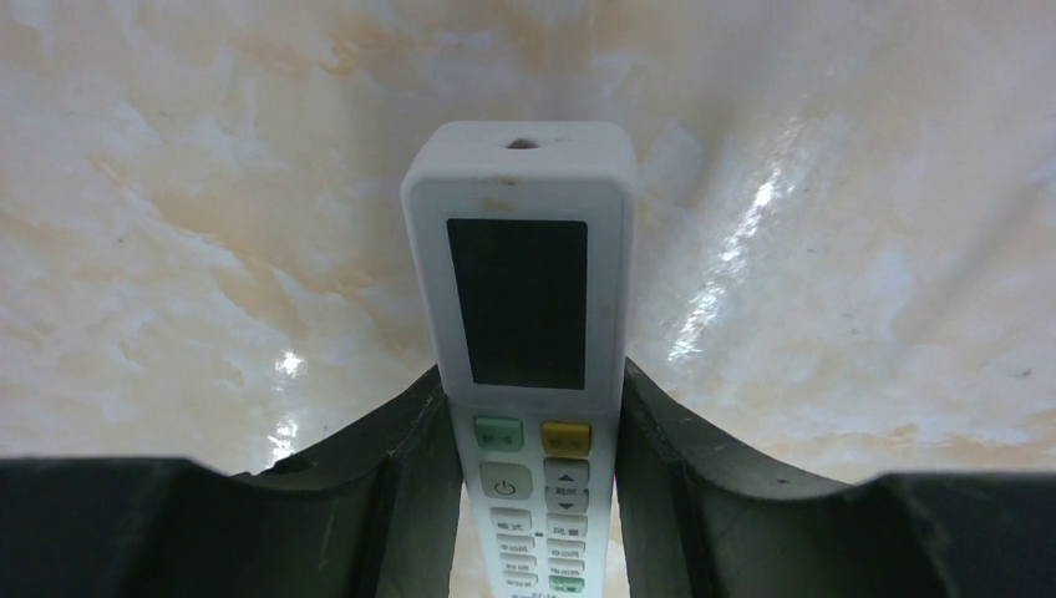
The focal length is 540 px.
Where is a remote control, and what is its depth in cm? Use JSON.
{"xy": [521, 249], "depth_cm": 8.6}
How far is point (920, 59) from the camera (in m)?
0.111
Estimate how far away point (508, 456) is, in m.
0.121
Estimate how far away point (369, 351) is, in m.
0.154
